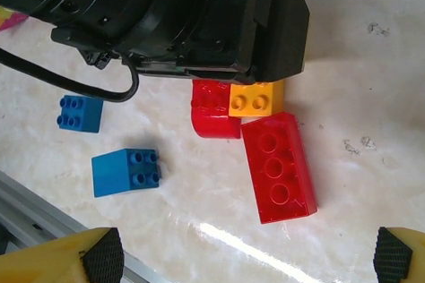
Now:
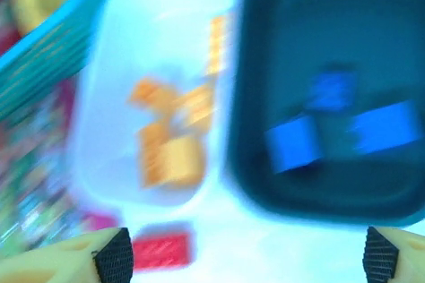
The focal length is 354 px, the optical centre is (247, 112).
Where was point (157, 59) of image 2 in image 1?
out of view
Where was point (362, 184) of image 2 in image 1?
out of view
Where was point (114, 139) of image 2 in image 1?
out of view
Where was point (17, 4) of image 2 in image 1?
out of view
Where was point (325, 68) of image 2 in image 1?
out of view
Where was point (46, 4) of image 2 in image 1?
out of view
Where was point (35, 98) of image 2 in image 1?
out of view
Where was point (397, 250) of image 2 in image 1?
on the gripper
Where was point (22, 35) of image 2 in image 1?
out of view
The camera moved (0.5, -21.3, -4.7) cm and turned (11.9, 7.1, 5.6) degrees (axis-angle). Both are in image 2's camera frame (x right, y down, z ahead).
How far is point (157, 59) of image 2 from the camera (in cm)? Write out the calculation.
Match in image 1: out of view, so can't triangulate
Depth ≈ 41.6 cm
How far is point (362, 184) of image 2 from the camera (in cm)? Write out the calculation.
Match in image 1: out of view, so can't triangulate
Depth ≈ 29.7 cm
